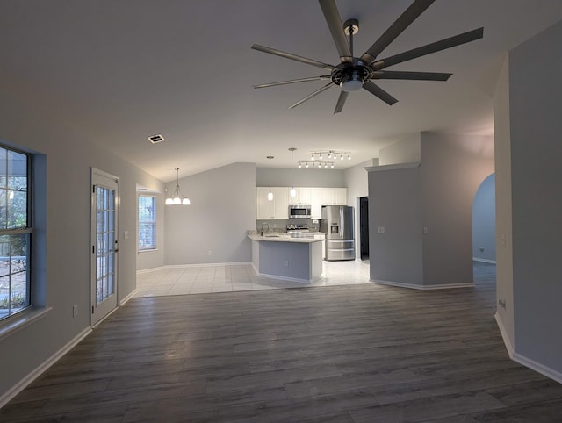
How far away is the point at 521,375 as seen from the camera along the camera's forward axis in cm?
243

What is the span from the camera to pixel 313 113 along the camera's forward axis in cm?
407

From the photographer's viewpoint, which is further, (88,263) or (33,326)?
(88,263)

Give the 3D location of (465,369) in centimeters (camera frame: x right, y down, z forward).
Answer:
(164, 140, 252)

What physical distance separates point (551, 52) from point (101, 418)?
4491 millimetres

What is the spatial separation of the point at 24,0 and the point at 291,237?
5468mm

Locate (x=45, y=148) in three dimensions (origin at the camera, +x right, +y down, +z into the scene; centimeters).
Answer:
(-217, -58, 262)

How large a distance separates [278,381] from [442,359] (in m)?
1.58

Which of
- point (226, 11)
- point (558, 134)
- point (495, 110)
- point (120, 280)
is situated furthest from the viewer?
point (120, 280)

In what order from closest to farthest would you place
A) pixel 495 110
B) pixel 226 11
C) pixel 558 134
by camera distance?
pixel 226 11 → pixel 558 134 → pixel 495 110

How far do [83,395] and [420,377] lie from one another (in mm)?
2727

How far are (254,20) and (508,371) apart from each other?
3.56 metres

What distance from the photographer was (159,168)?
239 inches

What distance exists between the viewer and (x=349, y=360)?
271 cm

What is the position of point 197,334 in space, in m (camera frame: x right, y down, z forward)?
(-0.99, 1.45, 3.35)

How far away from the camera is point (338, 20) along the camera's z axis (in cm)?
154

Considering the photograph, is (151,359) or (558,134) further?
(151,359)

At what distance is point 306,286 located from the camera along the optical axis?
217 inches

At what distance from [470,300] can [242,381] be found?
12.8 feet

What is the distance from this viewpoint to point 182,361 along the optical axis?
2748 millimetres

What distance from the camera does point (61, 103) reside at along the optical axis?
253cm

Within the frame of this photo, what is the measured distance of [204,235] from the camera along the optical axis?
7.93 m
